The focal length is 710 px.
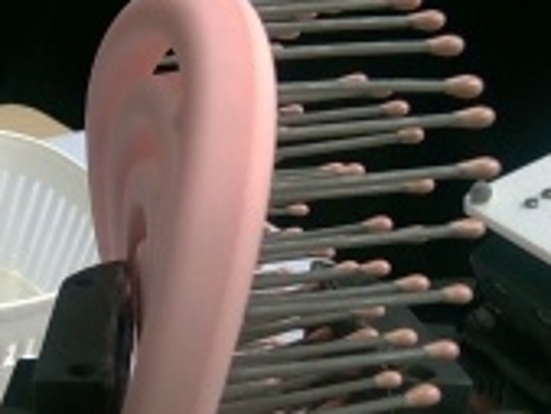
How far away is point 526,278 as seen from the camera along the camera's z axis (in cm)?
24.2

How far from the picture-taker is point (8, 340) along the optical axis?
8.72 inches

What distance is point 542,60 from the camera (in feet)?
4.166

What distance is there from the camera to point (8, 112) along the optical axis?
2.144 ft

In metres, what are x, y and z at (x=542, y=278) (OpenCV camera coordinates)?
(0.082, 0.023, 0.238)

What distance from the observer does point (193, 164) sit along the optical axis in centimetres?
6.3

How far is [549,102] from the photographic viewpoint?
1277 millimetres

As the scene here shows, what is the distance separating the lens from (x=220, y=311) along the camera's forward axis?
0.062 m

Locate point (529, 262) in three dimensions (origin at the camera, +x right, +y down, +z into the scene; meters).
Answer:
(0.080, 0.019, 0.242)

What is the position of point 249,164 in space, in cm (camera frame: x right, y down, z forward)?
(-0.3, -0.4, 6.3)

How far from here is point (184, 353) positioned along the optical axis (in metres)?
0.062

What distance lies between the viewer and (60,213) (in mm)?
327
